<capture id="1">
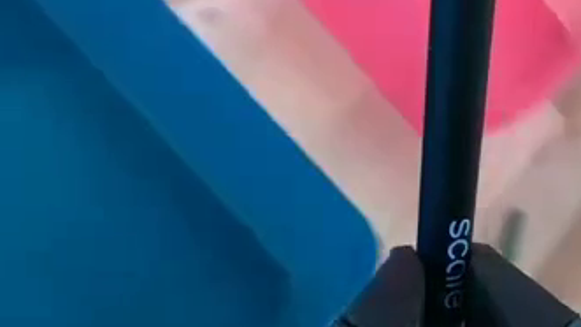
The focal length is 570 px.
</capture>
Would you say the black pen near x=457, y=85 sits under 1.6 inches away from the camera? No
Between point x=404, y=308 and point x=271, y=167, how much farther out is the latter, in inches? 5.9
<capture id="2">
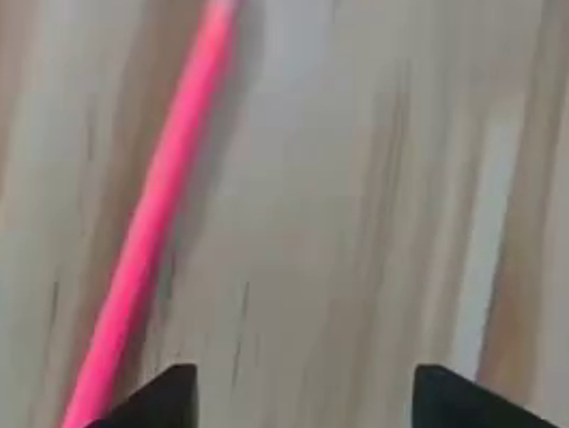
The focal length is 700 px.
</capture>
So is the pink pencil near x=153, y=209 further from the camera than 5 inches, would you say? Yes
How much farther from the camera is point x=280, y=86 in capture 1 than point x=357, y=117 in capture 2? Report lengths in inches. 4.2
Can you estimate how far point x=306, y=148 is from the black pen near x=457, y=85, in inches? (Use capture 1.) 8.0
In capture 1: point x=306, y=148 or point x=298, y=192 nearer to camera point x=298, y=192
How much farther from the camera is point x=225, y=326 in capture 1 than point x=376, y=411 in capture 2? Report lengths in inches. 2.3
